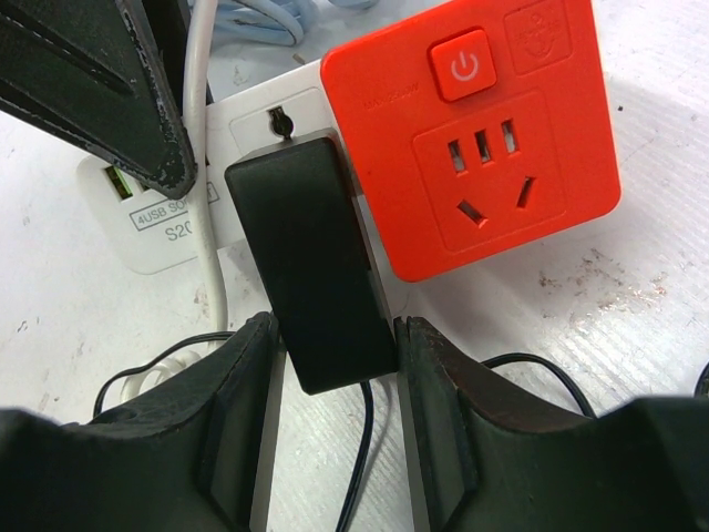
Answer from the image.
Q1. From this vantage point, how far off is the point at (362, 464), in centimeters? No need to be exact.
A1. 18

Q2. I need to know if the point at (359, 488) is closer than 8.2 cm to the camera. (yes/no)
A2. No.

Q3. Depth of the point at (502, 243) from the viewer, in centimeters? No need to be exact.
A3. 14

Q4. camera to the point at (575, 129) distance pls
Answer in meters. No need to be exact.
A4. 0.12

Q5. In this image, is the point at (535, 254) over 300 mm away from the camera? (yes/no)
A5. No.

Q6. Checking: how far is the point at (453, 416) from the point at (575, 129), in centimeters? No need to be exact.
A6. 9

